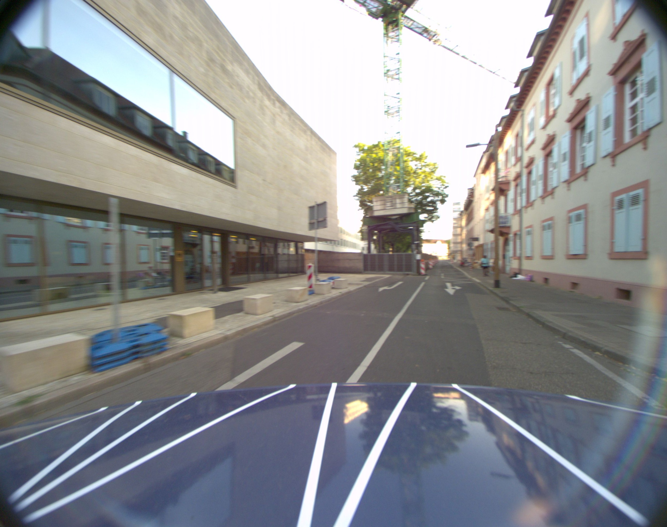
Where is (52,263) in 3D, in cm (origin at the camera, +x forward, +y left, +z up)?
(1649, 1987, 16)

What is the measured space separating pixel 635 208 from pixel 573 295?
408 cm

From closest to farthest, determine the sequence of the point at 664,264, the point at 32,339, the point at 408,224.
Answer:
the point at 32,339 → the point at 664,264 → the point at 408,224

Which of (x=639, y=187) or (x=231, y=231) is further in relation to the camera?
(x=231, y=231)

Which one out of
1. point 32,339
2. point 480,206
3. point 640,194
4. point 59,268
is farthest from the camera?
point 480,206

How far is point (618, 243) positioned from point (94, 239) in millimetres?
30088

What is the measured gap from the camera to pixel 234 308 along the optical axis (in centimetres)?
766

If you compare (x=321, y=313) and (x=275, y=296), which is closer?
(x=321, y=313)

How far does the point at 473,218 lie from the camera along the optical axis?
1517 inches

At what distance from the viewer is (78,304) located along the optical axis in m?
8.75

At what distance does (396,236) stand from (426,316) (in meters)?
40.1

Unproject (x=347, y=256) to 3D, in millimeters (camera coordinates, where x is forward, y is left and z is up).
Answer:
(23957, -1303, 961)

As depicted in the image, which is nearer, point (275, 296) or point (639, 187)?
point (639, 187)

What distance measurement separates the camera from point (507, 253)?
19.6 m

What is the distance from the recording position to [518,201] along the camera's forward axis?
53.9 ft

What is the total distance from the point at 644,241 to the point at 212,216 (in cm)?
1257

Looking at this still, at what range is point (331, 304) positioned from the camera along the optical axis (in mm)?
9070

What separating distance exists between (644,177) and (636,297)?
3043mm

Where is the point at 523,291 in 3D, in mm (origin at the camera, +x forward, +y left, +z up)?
(10467, -8446, -1135)

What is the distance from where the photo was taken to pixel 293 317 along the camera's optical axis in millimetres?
6914

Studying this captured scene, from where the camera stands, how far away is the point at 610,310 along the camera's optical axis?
6.49m

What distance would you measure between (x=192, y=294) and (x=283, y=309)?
16.5 feet

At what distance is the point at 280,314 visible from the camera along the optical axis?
7032mm
